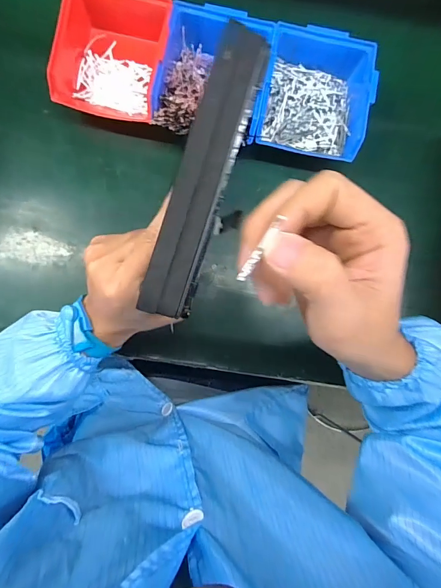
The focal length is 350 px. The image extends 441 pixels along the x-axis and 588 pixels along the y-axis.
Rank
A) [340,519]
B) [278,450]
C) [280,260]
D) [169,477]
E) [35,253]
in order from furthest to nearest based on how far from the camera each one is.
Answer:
1. [278,450]
2. [35,253]
3. [169,477]
4. [340,519]
5. [280,260]

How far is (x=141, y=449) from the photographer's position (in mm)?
403

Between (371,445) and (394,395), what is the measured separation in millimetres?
107

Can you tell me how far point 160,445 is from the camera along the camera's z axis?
40.2 cm

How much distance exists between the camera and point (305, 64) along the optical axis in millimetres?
457

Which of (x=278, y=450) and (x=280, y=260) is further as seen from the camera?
(x=278, y=450)

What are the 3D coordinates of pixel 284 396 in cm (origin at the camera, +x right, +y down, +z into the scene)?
(10.5, 16.9, 58.0)

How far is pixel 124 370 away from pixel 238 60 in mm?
483

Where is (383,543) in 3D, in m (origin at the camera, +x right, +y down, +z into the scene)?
(0.130, 0.199, 0.281)

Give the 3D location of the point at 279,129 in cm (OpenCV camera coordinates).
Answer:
(7.3, -20.4, 43.7)

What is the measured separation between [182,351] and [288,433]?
22.2 centimetres

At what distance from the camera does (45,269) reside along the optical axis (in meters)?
0.426

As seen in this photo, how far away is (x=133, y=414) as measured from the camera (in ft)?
1.681

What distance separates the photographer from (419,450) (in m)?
0.310

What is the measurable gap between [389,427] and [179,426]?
239mm

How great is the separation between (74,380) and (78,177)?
26.0cm

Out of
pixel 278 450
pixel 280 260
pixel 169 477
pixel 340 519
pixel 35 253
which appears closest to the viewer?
pixel 280 260

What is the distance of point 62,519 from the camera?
0.299 metres

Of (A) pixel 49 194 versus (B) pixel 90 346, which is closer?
(B) pixel 90 346

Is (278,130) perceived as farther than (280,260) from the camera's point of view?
Yes

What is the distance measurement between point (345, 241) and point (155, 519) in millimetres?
272

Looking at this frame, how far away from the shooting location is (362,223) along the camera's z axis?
0.177 metres

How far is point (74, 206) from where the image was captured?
442 millimetres
